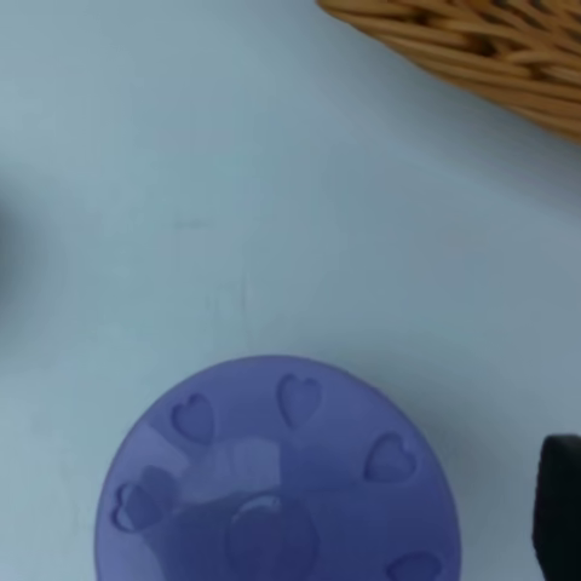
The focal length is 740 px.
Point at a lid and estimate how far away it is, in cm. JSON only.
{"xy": [275, 478], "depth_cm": 15.6}
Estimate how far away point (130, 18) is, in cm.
24.1
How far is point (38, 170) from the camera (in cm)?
23.4
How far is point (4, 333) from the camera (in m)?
0.226
